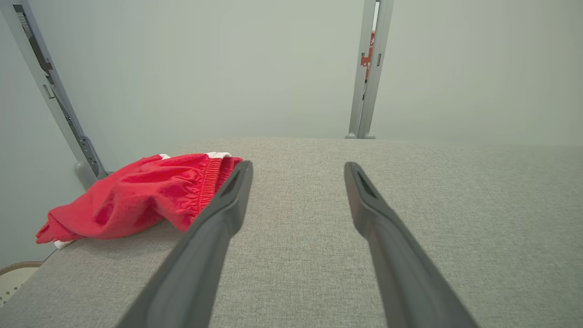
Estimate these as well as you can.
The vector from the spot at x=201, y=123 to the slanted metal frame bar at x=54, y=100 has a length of 378 mm.
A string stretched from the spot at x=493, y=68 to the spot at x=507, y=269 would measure 724 mm.
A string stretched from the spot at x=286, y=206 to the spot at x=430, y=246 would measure 161 mm.
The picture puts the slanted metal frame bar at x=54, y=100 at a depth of 540 mm.
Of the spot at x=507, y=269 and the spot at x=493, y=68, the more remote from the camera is the spot at x=493, y=68.
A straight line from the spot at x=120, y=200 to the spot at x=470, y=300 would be 324 mm long.
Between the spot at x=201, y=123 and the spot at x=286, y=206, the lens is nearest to the spot at x=286, y=206.
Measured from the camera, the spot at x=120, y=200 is 202 mm away.
